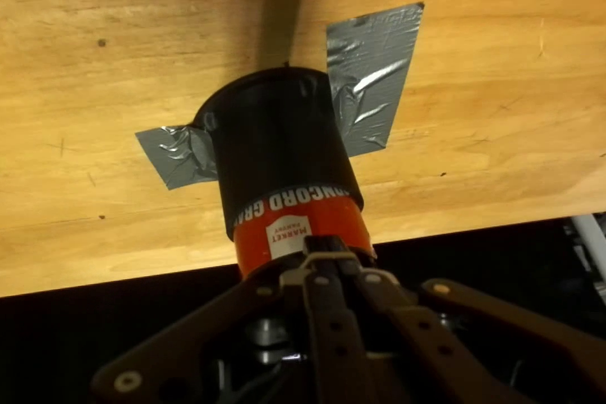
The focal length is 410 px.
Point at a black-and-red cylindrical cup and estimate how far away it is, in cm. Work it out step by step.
Position in the image: (289, 165)
Opposite edges: (219, 189), (346, 152)
Size in pixels = √((346 - 219)² + (189 - 152)²) = 132 px
Actual size ≈ 7.4 cm
Depth = focal length × actual size / size in pixels = 410 × 7.4 / 132 = 23.0 cm
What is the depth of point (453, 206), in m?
0.439
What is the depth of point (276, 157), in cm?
21.1
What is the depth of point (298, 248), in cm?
18.8
